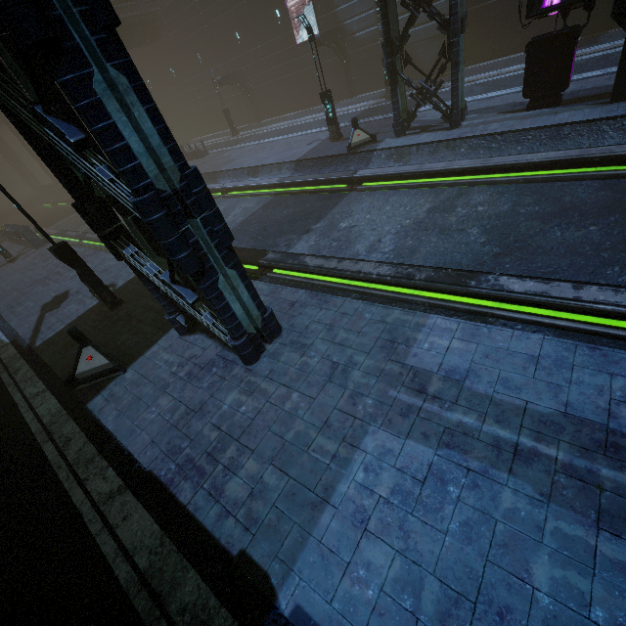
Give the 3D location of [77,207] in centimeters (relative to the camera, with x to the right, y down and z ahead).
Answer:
(-444, -198, 591)

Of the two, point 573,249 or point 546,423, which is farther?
point 573,249

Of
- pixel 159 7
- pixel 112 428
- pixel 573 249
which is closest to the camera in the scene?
pixel 112 428

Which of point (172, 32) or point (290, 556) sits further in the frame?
point (172, 32)

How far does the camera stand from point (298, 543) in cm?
396

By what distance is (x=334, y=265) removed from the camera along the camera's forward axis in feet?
30.1

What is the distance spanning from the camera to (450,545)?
11.5 feet

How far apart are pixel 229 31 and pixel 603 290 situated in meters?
39.1

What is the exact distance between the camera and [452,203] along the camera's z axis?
11.1 metres

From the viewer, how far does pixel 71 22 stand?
3.56 meters

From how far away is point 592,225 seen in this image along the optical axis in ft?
26.7

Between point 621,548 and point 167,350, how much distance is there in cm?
842

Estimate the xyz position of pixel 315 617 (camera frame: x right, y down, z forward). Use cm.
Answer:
(3, 331, 340)

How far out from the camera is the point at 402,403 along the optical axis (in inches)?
194

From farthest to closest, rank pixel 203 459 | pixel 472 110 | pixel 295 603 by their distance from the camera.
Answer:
pixel 472 110 → pixel 203 459 → pixel 295 603

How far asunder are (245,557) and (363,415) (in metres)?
2.44

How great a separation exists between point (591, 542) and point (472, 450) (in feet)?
4.26

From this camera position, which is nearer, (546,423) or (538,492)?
(538,492)

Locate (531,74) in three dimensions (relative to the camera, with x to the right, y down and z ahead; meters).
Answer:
(8.16, -8.89, 11.68)

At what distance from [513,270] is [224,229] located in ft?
22.9

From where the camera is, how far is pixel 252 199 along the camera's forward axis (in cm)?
1867

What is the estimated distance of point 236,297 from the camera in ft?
20.2

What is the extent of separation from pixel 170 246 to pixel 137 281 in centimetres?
846
